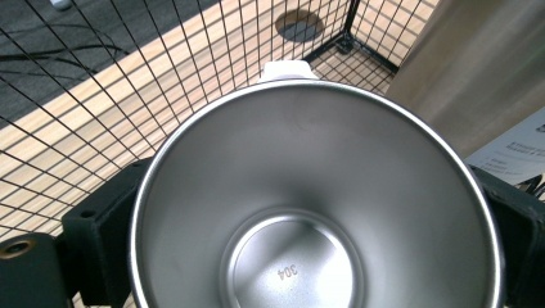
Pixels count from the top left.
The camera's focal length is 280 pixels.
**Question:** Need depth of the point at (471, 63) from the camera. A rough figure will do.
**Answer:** The camera is 0.10 meters from the point at (471, 63).

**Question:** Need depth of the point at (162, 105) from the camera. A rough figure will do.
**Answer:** The camera is 0.24 meters from the point at (162, 105).

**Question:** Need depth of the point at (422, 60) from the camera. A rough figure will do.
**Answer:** The camera is 0.12 meters from the point at (422, 60).

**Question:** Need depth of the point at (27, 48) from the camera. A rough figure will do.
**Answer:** The camera is 1.10 meters from the point at (27, 48).

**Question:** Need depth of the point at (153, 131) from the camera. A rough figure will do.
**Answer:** The camera is 0.21 meters from the point at (153, 131).

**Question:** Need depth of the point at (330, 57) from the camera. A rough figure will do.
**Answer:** The camera is 0.27 meters from the point at (330, 57).

